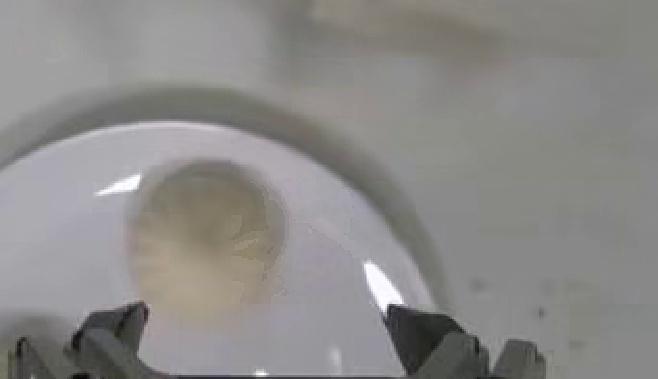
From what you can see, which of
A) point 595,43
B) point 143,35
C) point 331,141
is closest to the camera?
point 595,43

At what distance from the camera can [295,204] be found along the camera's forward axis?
358mm

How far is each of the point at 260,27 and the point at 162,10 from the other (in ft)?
0.192

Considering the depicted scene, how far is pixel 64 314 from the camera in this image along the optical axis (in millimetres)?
333

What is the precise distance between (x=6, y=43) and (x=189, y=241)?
157mm

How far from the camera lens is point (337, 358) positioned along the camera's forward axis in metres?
0.373

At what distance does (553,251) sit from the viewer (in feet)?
1.363

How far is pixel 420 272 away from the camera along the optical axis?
394 mm

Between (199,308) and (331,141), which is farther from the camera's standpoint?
(331,141)

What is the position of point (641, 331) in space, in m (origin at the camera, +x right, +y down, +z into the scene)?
(0.193, 0.089, 0.429)

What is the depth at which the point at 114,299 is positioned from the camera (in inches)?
13.41

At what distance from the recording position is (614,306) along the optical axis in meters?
0.425

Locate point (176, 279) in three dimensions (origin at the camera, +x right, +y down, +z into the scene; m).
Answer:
(-0.079, 0.046, 0.316)

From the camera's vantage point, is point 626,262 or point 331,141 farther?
point 626,262

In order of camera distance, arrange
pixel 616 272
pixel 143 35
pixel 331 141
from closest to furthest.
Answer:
pixel 143 35, pixel 331 141, pixel 616 272

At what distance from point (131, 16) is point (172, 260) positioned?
0.477 feet

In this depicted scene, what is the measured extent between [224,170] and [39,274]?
11.6cm

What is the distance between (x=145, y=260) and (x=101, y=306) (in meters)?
0.047

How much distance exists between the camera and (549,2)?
19.4 cm

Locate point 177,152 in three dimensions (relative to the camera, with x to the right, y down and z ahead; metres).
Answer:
(-0.083, -0.020, 0.336)

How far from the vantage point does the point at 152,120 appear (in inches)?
13.90

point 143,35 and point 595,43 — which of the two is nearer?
point 595,43

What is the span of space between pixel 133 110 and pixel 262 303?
133 mm
